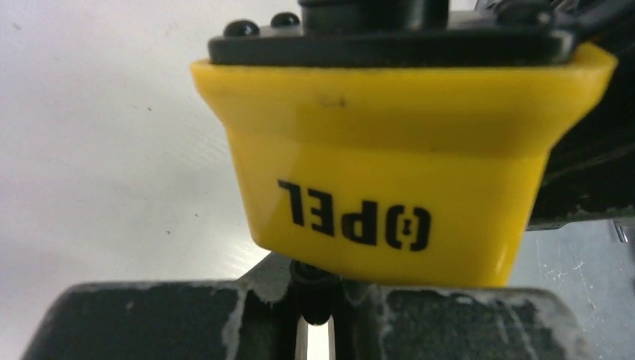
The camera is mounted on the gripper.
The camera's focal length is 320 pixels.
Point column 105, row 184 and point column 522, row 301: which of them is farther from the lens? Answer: point column 105, row 184
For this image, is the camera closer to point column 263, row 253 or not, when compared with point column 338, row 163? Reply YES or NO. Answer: NO
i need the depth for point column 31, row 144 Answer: about 0.190 m
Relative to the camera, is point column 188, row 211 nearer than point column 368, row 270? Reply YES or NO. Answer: NO
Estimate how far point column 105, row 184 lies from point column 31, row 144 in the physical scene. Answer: about 0.044 m
